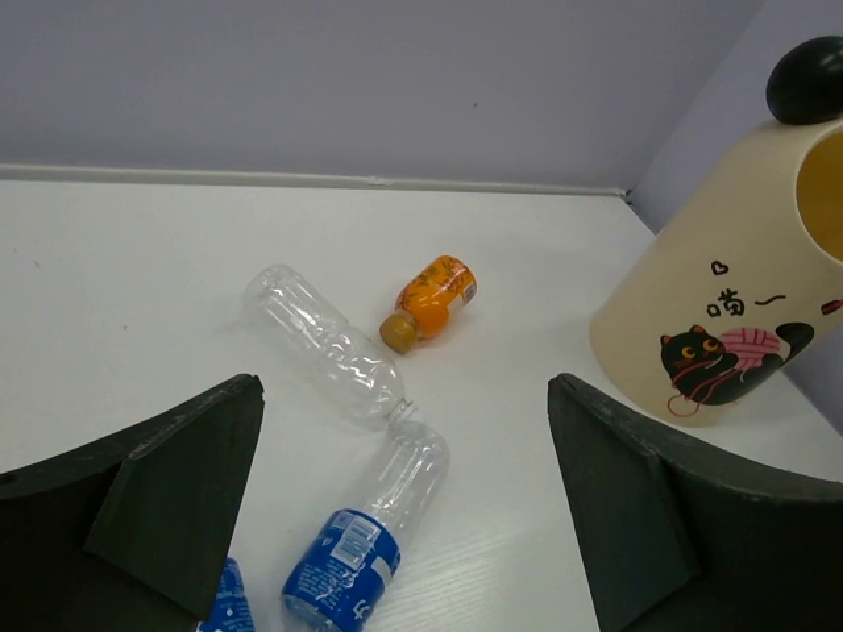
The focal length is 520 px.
To bring the shorter blue-labelled bottle at <332, 591> within the gripper's grasp, should the gripper travel toward the camera image's right side? -> no
If a horizontal line sweeps up the photo from its bottom edge, which would it touch first, the shorter blue-labelled bottle at <332, 591> or the orange bottle at <443, 286>? -> the shorter blue-labelled bottle
